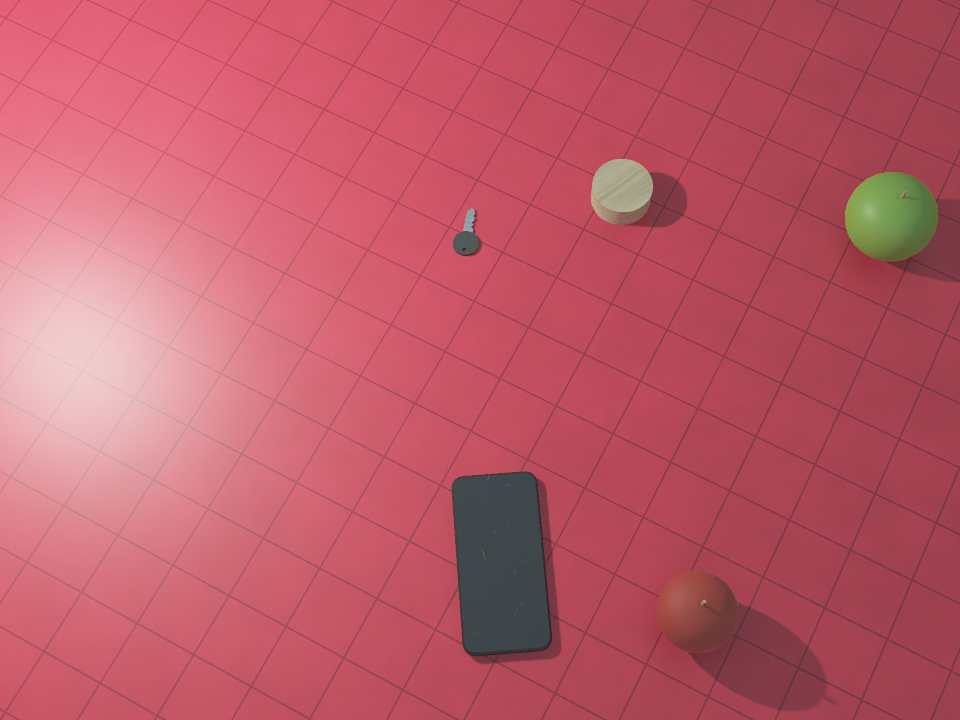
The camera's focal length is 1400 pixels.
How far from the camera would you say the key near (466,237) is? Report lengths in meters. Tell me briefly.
Depth: 1.237 metres.
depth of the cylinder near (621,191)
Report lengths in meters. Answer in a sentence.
The cylinder near (621,191) sits about 1.228 metres away.
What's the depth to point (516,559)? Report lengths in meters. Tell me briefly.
Roughly 1.125 metres from the viewpoint.
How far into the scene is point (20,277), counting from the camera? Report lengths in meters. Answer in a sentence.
It's 1.230 metres away.
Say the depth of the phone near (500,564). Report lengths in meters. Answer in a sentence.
It's 1.123 metres away.
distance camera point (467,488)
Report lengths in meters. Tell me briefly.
Maybe 1.147 metres.
